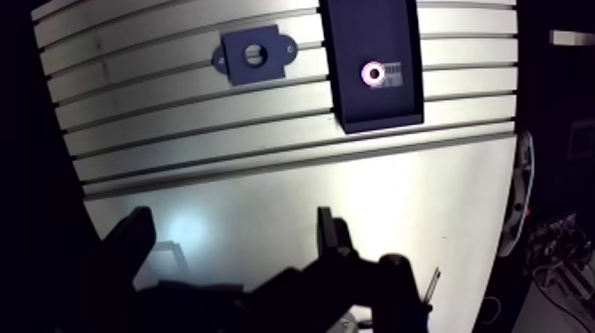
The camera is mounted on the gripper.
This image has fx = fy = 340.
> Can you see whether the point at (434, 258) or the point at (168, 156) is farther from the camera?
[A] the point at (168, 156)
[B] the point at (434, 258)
[B] the point at (434, 258)
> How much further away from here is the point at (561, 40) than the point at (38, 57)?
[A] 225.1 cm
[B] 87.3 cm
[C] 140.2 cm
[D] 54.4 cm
[B] 87.3 cm
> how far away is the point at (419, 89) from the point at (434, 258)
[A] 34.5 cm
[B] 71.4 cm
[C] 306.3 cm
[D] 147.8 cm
[A] 34.5 cm
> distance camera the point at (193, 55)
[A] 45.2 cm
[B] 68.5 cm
[A] 45.2 cm
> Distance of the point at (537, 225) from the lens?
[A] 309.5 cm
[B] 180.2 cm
[B] 180.2 cm
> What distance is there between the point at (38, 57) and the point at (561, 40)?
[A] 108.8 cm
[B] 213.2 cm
[B] 213.2 cm
